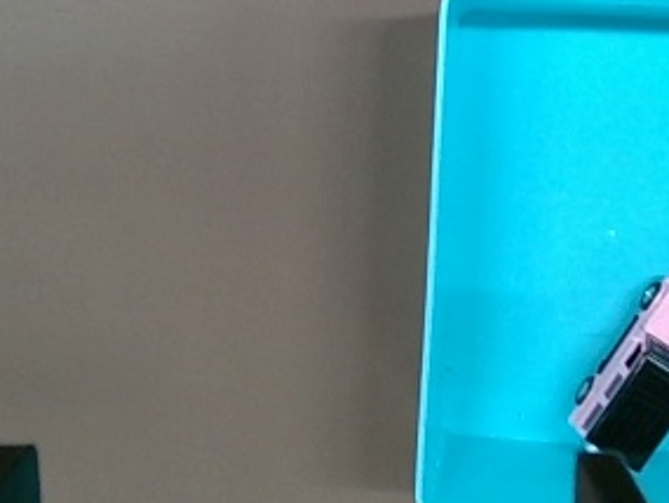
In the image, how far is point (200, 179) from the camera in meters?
0.639

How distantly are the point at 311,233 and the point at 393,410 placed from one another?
0.136 meters

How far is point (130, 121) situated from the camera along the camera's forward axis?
63.7cm

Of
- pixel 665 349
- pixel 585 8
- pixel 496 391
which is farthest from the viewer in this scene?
pixel 496 391

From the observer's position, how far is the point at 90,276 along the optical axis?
664mm

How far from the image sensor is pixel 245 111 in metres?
0.624

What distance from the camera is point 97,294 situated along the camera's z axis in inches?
26.23

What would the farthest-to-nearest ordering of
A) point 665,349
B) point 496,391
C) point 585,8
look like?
point 496,391 → point 665,349 → point 585,8

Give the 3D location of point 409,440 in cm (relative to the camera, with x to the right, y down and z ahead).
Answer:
(5.3, 13.1, 65.5)

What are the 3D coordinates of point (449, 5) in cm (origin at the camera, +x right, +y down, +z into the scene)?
(6.6, -14.0, 50.5)

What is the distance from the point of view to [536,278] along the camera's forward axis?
61.8cm

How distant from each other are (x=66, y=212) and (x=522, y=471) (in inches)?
14.15

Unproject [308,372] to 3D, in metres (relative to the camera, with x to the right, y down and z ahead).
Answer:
(-0.018, 0.083, 0.656)

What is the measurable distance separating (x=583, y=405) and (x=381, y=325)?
0.475ft

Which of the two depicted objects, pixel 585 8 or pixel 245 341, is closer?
pixel 585 8

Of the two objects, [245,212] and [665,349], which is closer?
[665,349]

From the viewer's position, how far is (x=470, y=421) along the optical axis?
0.645 meters

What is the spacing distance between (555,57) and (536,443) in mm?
263

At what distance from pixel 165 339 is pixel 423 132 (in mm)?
236

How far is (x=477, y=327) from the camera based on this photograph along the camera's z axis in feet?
2.068

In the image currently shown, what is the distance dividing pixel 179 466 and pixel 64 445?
0.285 feet

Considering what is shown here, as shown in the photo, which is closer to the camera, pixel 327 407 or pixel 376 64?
pixel 376 64

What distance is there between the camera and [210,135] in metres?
0.631
